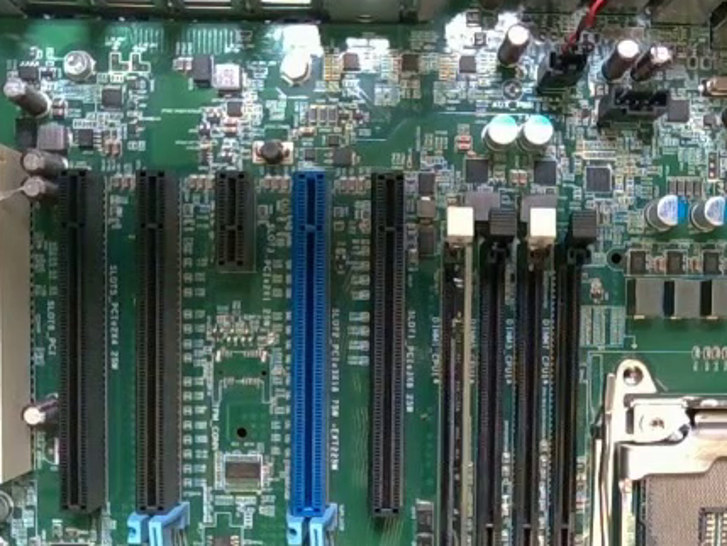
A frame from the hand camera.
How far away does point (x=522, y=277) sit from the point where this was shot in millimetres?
270
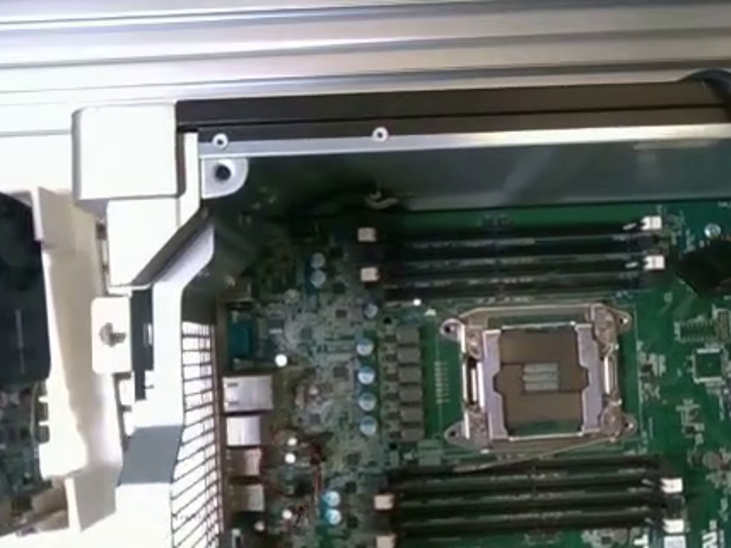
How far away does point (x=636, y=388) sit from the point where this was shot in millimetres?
351
